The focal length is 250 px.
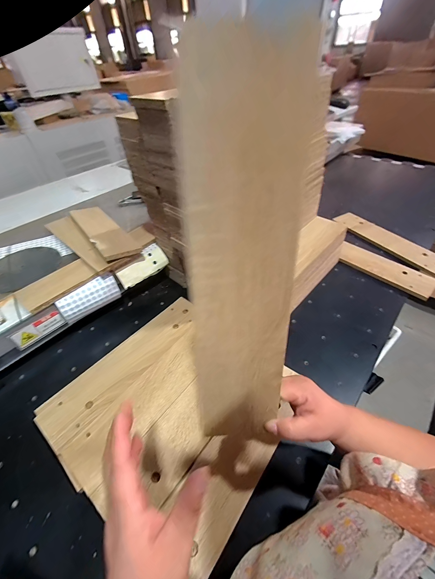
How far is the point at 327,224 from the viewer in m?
0.657

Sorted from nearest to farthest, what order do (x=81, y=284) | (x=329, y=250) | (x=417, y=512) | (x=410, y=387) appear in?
(x=417, y=512), (x=81, y=284), (x=329, y=250), (x=410, y=387)

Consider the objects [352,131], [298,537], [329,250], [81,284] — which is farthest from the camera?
[352,131]

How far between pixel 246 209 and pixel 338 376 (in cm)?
46.3

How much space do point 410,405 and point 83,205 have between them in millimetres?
1882

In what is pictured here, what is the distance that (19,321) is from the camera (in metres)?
0.515

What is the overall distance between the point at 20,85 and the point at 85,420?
8.885 feet

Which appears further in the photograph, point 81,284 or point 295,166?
point 81,284

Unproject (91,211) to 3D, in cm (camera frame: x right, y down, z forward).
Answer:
(-39.2, -24.2, 77.6)

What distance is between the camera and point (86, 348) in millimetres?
593

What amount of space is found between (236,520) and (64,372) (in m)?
0.439

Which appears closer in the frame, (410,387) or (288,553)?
(288,553)

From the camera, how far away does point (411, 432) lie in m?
0.323

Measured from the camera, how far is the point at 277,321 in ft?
0.782

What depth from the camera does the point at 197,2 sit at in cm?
86.3

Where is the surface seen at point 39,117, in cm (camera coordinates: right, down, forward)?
(-137.7, -133.2, 193.0)

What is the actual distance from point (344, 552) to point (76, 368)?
0.550 metres

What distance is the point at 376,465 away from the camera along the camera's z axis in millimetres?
246

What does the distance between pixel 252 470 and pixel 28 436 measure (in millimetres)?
403

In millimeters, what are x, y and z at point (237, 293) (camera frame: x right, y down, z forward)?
(18, 4, 222)

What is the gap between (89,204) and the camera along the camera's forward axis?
95.7 centimetres

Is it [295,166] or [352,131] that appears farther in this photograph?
[352,131]

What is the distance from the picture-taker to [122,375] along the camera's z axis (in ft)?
1.650
